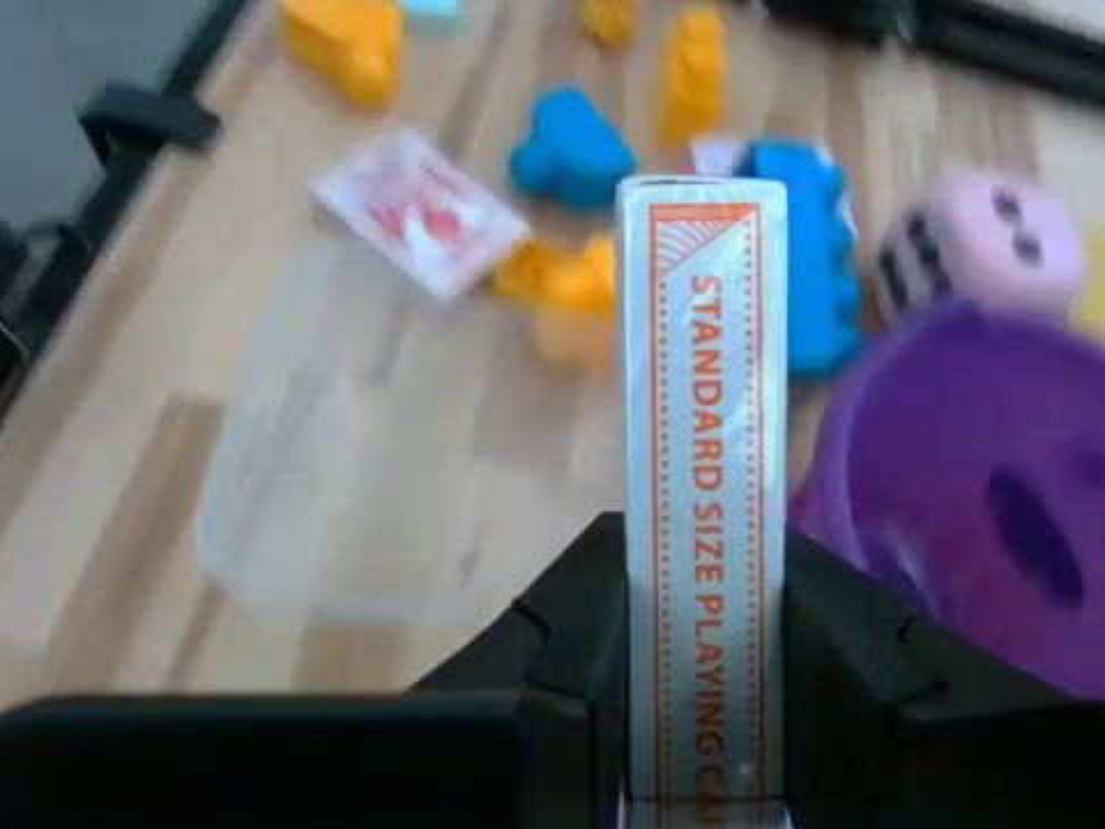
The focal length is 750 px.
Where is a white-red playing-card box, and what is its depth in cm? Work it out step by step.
Pixel: (689, 367)
Edges: (628, 502), (787, 500)
Apparent size = sqrt((787 - 628)**2 + (502 - 500)**2) = 159 px
Physical size ~ 1.8 cm
Distance = focal length * physical size / apparent size = 750 * 1.8 / 159 = 8.5 cm
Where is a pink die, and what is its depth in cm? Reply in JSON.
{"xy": [956, 242], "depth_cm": 37.8}
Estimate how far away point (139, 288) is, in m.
0.34
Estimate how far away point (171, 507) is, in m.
0.30
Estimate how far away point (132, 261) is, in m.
0.35
